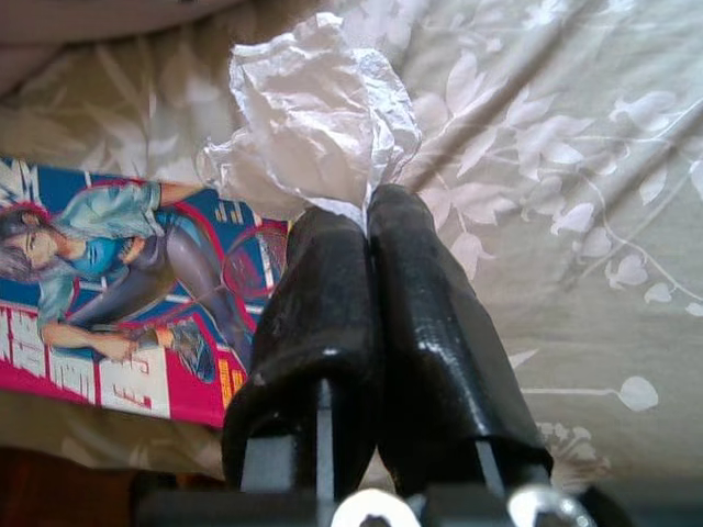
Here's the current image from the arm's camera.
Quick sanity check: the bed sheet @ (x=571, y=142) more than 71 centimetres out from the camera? no
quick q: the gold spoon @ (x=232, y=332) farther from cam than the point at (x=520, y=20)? The camera can't see the gold spoon from here.
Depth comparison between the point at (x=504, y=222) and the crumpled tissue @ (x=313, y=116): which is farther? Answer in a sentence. That's the point at (x=504, y=222).
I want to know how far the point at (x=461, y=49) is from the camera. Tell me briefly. Roughly 31.8 centimetres.
